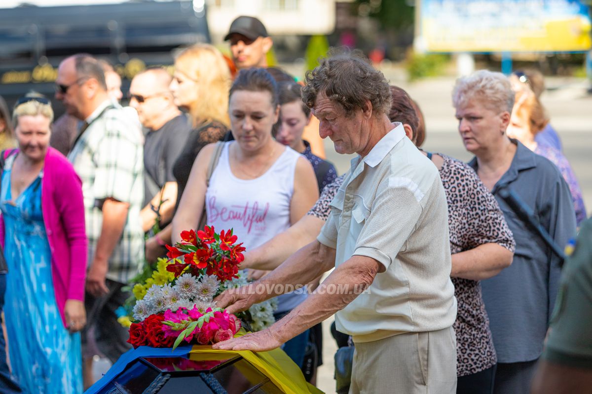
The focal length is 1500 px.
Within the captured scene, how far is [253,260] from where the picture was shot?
6266 millimetres

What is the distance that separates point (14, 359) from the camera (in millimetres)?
8383

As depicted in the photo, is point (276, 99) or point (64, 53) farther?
point (64, 53)

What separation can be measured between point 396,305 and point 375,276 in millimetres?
207

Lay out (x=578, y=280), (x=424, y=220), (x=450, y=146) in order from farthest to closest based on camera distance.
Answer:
(x=450, y=146)
(x=424, y=220)
(x=578, y=280)

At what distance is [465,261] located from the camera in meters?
5.80

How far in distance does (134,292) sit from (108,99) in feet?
13.1

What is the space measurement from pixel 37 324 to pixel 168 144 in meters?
2.37

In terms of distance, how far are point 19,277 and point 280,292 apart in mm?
3247

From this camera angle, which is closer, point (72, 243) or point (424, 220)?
point (424, 220)

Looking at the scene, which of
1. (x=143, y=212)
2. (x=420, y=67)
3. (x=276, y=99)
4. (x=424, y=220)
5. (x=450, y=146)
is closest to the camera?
(x=424, y=220)

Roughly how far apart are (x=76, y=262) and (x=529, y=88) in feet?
10.0

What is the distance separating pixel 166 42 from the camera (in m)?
33.5

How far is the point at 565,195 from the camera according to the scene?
6.96m

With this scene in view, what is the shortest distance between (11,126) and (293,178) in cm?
519

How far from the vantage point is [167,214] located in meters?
9.23

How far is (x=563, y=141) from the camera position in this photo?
32625 millimetres

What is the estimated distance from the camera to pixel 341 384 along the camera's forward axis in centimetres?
585

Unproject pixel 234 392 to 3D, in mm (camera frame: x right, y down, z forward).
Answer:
(-192, 608, 4652)

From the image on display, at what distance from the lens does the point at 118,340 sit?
9.64 metres

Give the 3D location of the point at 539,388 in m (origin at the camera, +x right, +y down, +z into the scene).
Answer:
(0.49, 0.38, 2.98)

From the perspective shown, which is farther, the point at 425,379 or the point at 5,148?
the point at 5,148

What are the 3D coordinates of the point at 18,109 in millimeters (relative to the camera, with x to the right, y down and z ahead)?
(-1628, -518, 8797)
